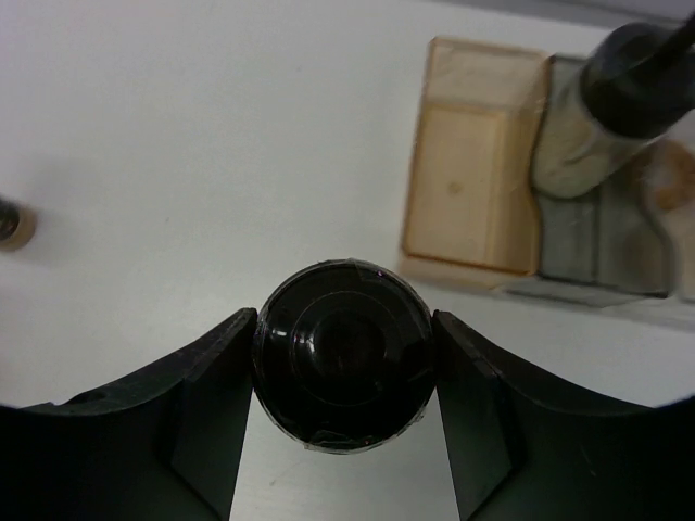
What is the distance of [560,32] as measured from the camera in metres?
0.373

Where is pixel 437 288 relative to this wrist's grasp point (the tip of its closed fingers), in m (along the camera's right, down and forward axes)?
(0.068, 0.000, 0.162)

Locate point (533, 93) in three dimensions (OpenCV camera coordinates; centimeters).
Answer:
(13.5, -11.8, 30.2)

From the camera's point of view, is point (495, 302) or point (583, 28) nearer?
point (495, 302)

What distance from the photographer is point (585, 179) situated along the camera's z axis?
0.975 ft

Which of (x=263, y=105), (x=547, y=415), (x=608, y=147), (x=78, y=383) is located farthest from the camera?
(x=263, y=105)

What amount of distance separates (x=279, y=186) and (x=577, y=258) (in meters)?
0.230

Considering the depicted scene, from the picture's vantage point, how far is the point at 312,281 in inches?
5.06

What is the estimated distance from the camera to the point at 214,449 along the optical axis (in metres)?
0.101

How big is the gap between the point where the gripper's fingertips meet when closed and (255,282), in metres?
0.175

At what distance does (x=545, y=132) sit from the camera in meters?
0.285

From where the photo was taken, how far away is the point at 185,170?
33.5 cm

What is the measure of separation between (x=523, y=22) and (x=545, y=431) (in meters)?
0.414

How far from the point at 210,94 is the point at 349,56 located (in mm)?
122

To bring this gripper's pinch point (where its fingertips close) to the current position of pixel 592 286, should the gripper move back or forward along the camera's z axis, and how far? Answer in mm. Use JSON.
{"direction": "forward", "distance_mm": 104}

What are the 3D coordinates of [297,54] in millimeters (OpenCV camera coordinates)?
(-40, -175, 364)

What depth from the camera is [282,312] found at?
126mm

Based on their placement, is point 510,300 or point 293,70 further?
point 293,70

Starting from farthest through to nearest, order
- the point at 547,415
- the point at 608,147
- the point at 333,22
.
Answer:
the point at 333,22 → the point at 608,147 → the point at 547,415

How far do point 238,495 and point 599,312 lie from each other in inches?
11.07

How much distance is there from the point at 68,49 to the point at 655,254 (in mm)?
478

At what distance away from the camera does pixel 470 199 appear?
329 mm

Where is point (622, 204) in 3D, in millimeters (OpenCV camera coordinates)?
(203, -40, 308)

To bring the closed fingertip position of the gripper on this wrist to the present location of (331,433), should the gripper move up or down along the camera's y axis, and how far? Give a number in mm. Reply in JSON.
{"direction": "down", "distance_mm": 28}

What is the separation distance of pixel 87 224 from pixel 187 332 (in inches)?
4.61

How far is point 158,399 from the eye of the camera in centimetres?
7.3

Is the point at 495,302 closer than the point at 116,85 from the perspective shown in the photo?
Yes
